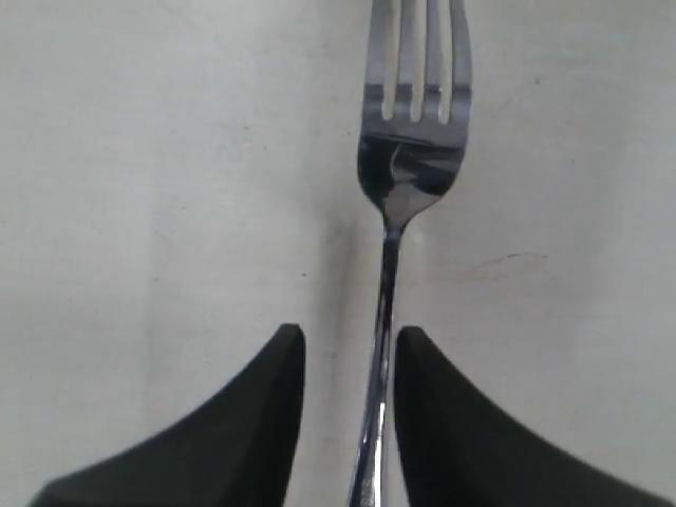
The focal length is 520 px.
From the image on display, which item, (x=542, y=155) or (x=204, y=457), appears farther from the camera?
(x=542, y=155)

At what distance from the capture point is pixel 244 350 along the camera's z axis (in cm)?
15.3

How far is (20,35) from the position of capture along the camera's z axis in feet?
0.446

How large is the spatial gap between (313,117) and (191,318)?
6.7 centimetres

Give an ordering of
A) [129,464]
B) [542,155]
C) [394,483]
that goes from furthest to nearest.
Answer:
[394,483] > [542,155] > [129,464]

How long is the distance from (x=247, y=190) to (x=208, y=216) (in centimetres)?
1.3

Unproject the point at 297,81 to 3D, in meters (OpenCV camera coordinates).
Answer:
(-0.010, -0.040, 0.136)

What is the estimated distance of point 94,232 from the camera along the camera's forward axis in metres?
0.146

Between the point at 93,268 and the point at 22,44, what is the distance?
62 mm

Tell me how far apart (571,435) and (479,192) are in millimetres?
78

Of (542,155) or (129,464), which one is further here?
(542,155)

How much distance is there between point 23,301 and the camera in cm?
15.1

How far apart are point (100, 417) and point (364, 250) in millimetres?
95

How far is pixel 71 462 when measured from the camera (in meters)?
0.162

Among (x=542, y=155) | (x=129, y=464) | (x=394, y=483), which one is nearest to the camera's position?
(x=129, y=464)

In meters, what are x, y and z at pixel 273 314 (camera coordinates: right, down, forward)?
(-0.018, 0.023, 0.150)

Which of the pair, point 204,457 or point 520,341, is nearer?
point 204,457

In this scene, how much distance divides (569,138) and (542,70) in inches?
0.76

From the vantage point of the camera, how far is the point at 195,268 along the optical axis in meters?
0.148

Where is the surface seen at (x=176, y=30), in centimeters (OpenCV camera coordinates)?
(-4.1, -5.2, 13.4)

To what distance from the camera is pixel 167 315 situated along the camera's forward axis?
0.151 meters

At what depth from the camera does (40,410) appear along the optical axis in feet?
0.520

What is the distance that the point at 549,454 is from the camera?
6.8cm
